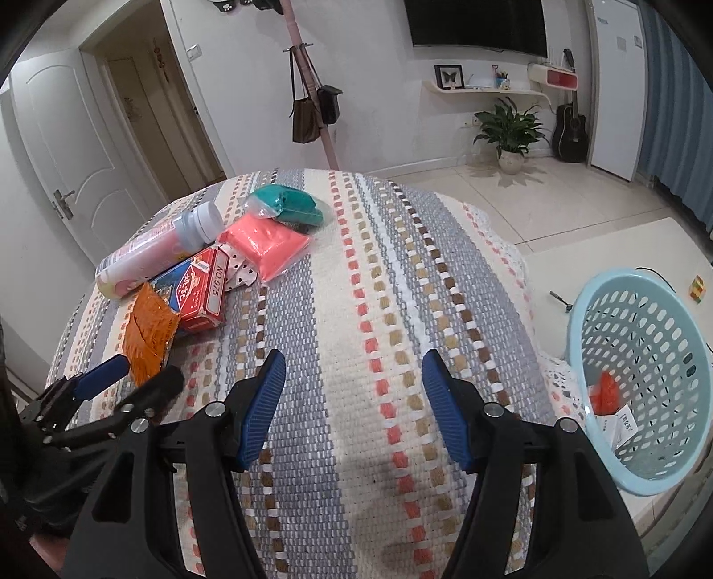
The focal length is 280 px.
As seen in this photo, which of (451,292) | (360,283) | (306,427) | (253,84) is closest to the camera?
(306,427)

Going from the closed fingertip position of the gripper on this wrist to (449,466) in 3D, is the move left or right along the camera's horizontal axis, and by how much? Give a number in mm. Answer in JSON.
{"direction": "right", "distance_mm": 40}

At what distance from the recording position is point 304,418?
0.426 ft

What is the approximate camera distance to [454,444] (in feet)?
0.23

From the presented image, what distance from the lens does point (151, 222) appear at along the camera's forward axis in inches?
13.63

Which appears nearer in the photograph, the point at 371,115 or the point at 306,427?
the point at 306,427

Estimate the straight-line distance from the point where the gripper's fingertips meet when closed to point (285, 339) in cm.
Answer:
5.7

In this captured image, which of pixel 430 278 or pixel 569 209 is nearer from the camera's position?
pixel 430 278

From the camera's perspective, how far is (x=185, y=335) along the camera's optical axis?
17.9 cm

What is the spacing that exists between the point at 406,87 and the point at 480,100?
52.7cm

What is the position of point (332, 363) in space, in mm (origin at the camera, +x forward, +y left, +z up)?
(147, 13, -41)

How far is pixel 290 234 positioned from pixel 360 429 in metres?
0.14

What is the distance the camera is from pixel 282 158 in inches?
62.00

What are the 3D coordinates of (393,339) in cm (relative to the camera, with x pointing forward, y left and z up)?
(14.6, -2.0, -2.7)

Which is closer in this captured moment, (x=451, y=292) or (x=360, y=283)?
(x=451, y=292)

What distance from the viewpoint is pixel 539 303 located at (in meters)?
0.49

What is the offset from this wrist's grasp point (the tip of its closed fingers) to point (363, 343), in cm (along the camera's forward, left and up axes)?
(2.1, -0.3, 0.7)

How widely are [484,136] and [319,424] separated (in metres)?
1.93

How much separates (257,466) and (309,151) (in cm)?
176.3

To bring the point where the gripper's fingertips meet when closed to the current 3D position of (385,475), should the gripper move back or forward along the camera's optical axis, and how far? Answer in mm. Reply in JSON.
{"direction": "back", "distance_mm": 26}

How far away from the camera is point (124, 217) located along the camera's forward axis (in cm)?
131.7

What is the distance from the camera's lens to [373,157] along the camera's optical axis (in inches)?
65.82

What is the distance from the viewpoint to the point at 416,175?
67.92 inches

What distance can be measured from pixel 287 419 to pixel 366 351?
5.7 cm

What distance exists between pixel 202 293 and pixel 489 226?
255 millimetres

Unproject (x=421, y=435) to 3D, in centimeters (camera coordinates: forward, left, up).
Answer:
(11.1, -3.0, -6.7)

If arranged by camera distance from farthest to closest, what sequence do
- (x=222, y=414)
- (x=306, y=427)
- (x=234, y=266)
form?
(x=234, y=266) > (x=306, y=427) > (x=222, y=414)
